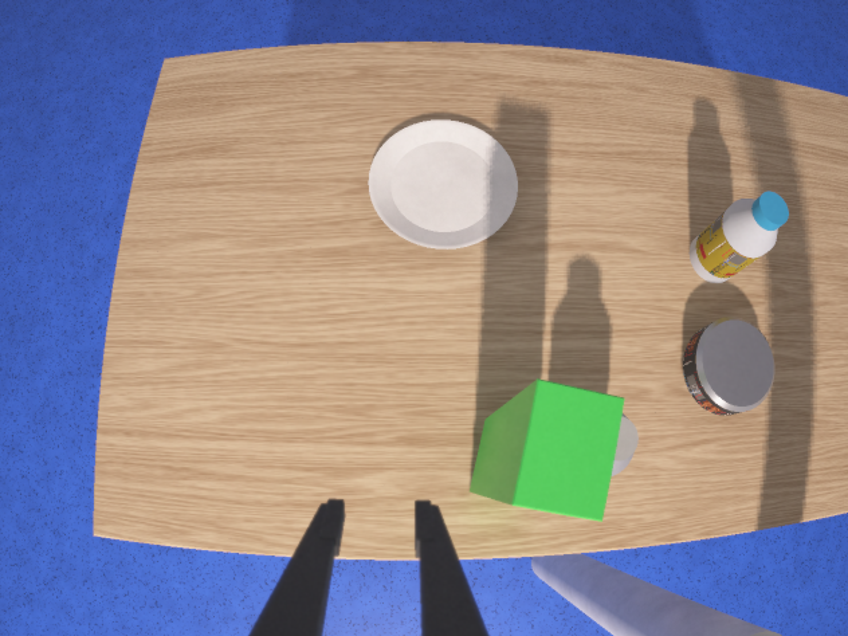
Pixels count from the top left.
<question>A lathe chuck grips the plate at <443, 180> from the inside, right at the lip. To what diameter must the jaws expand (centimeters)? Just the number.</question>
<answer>13.2</answer>
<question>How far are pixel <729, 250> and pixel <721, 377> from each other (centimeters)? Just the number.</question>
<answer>10.9</answer>
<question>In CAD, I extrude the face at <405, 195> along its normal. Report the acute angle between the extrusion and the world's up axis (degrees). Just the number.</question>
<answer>0</answer>
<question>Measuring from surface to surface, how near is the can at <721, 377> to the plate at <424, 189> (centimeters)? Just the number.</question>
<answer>19.8</answer>
